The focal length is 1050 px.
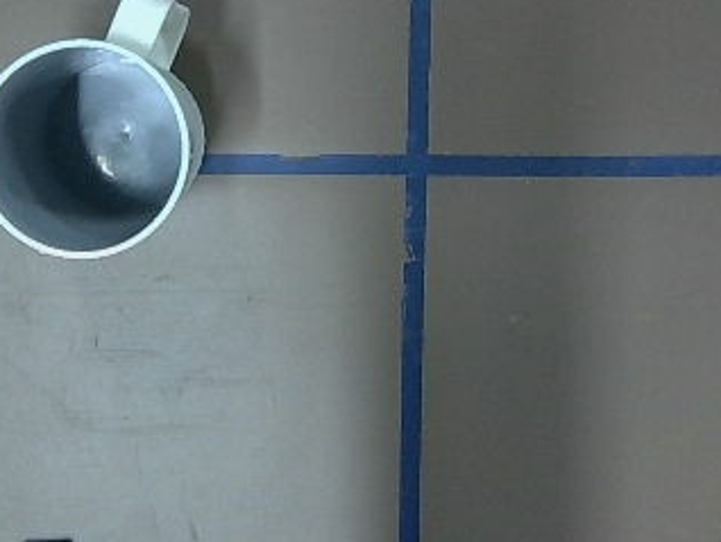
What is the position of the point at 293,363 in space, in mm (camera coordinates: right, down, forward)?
(-33, 45, 513)

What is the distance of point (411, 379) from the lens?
518mm

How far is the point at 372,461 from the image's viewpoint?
0.52 meters

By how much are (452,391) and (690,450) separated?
0.12 metres

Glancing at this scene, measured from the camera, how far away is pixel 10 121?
0.43 metres

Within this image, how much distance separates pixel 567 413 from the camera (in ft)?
1.72

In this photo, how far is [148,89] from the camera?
48.4cm

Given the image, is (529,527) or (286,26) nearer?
(286,26)

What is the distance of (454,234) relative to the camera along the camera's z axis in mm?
506

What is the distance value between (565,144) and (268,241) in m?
0.15

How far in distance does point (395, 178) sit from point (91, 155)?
0.473ft

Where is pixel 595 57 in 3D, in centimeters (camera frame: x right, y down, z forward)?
(11.0, -10.0, 49.4)

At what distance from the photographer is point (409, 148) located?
1.630 ft

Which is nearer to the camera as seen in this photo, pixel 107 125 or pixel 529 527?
pixel 107 125

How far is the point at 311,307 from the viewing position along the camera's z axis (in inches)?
20.00

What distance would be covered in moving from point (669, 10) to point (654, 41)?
0.02m

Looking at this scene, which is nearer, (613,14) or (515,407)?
(613,14)

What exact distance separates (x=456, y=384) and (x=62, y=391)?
191mm

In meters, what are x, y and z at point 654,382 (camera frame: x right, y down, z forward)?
(0.142, 0.053, 0.525)

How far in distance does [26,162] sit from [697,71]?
0.31 metres

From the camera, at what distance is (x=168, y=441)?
20.32 inches
